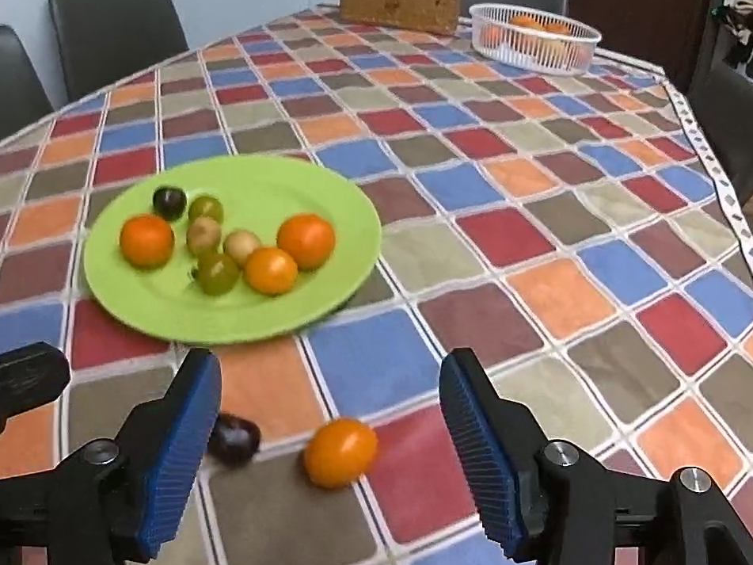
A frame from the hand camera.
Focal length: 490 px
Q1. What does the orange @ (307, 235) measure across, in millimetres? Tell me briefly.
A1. roughly 38 mm

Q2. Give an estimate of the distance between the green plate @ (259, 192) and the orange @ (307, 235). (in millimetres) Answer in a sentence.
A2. That's roughly 107 mm.

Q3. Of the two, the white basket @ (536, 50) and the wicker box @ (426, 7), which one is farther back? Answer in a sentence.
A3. It would be the wicker box.

